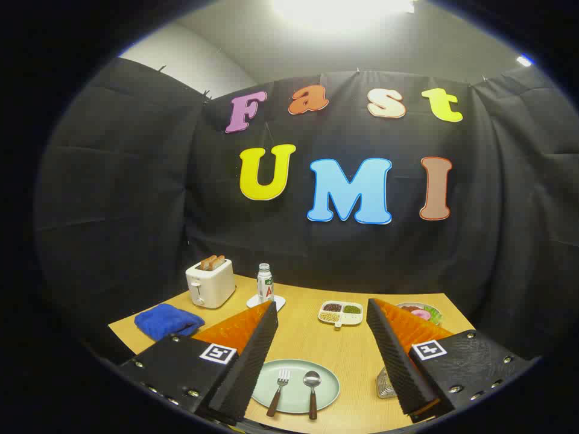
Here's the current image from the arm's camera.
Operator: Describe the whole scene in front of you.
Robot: Your gripper's jaws are open over a light wooden table with a fork and spoon on a pale green plate between them. Further back are a folded cloth, a white toaster with bread in it, a white bottle and a divided dish of food. Behind the table hangs a black curtain with large colourful letters spelling "Fast UMI".
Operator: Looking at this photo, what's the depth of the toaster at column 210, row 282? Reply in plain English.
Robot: The toaster at column 210, row 282 sits 64.4 cm from the camera.
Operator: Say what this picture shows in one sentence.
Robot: A gripper's two jaws reach over a wooden table set with a plate, cutlery, a toaster, a bottle and other items, in front of a black curtain with colourful letters on it.
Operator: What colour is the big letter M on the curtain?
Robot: Light blue
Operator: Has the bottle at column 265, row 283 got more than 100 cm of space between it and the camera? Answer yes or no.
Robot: no
